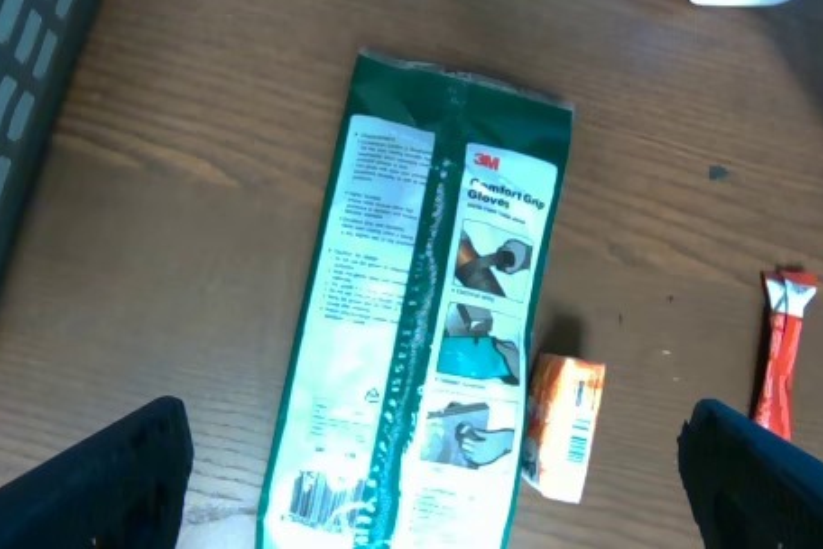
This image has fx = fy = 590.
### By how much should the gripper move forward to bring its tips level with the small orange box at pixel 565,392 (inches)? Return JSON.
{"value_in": 7.0}

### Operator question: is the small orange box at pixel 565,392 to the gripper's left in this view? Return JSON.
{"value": false}

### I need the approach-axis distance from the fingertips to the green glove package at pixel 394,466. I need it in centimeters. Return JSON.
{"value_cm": 15.2}

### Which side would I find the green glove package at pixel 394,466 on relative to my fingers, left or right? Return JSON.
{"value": "left"}

